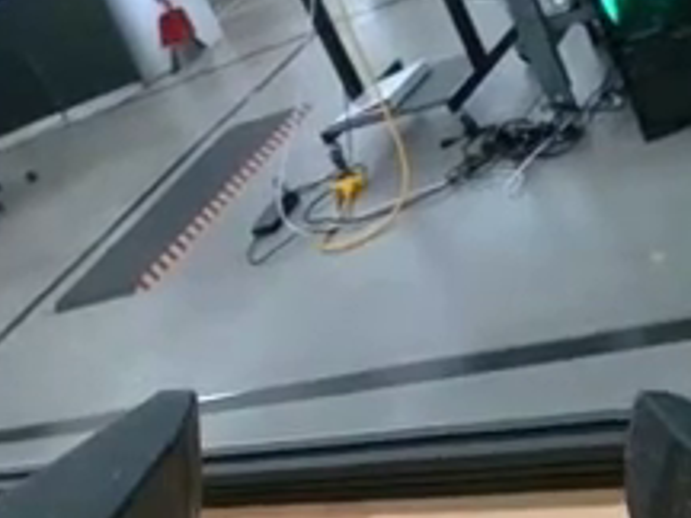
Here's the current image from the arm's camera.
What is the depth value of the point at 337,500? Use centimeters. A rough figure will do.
45
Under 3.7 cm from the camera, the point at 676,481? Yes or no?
No.
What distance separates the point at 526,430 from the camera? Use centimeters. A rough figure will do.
40
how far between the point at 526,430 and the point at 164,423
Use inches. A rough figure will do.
13
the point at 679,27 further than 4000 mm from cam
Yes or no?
No.
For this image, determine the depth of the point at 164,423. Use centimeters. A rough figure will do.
9
